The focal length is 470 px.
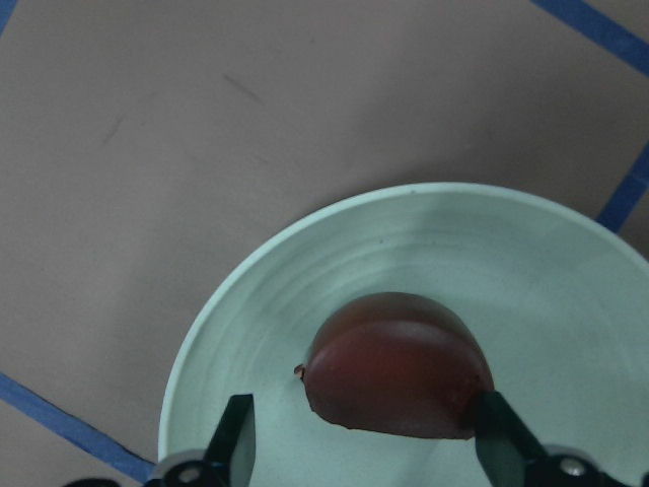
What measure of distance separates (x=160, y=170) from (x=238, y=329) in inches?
2.68

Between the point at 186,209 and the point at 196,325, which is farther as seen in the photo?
the point at 186,209

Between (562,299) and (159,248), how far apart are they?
15.6 centimetres

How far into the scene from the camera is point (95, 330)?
0.189 metres

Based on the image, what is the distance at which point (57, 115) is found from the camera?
0.592 ft

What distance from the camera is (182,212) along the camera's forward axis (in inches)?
7.20

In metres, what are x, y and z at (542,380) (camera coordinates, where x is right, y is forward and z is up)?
(0.084, 0.184, -0.054)

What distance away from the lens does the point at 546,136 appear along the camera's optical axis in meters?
0.177

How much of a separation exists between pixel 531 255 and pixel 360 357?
76mm

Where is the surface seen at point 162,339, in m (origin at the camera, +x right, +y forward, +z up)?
(-0.067, 0.189, -0.039)

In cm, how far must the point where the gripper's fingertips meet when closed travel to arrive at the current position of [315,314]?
4.1

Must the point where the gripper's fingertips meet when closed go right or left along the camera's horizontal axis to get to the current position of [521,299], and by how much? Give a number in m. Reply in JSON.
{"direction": "right", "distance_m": 0.062}

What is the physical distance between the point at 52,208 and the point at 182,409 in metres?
0.094

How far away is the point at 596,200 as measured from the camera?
0.587 feet

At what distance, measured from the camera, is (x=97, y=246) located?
0.185 meters

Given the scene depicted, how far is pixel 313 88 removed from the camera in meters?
0.177

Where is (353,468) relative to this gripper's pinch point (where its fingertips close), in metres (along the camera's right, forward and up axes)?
(-0.002, 0.030, -0.033)

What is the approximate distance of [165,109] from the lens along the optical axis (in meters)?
0.179

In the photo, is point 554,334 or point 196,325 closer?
point 196,325

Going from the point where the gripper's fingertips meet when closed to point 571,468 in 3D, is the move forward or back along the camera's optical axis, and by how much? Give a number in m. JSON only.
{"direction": "back", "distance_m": 0.056}

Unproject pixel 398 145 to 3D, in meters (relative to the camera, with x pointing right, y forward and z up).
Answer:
(0.026, 0.178, 0.037)

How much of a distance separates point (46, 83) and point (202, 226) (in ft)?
0.265

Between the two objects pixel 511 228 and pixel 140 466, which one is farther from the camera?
pixel 140 466

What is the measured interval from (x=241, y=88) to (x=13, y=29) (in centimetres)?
9.0

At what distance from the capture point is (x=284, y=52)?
0.176 metres
